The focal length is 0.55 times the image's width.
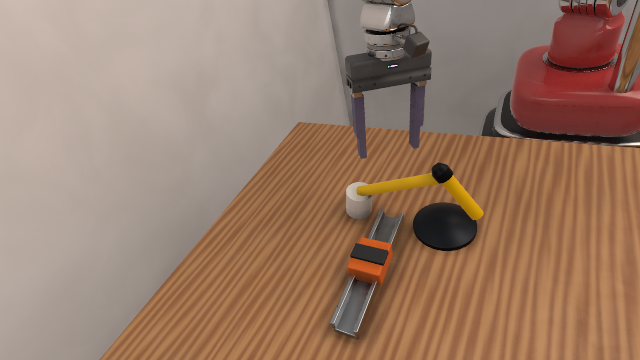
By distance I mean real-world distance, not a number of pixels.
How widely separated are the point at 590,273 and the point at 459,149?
1.256 feet

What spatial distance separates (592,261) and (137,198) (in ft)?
3.580

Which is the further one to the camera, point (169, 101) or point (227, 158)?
point (227, 158)

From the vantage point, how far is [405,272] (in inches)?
25.51

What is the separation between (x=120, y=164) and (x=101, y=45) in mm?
309

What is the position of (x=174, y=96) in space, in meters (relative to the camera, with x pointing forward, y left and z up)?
(1.118, 0.454, 0.260)

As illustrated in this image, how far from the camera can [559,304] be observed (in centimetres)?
55.1

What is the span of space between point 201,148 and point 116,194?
13.02 inches

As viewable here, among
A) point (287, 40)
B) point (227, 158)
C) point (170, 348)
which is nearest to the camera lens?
point (170, 348)

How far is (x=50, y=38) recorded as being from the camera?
0.805m

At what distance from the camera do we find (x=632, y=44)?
0.787 meters

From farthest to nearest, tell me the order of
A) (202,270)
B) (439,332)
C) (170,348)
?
(202,270) > (170,348) > (439,332)

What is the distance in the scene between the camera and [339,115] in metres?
2.202

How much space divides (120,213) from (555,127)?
1.214 metres

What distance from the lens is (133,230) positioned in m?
1.057

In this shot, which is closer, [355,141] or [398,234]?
[398,234]

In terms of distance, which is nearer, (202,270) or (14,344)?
(202,270)

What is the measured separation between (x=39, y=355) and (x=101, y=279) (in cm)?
20.8

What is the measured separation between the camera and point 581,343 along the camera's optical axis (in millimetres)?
505

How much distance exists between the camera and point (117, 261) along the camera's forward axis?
3.363ft

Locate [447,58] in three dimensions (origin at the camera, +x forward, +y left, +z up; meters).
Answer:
(1.808, -0.643, 0.612)

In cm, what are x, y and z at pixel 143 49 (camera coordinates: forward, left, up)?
(100.5, 49.5, 36.6)

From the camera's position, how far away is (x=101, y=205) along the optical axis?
961 millimetres
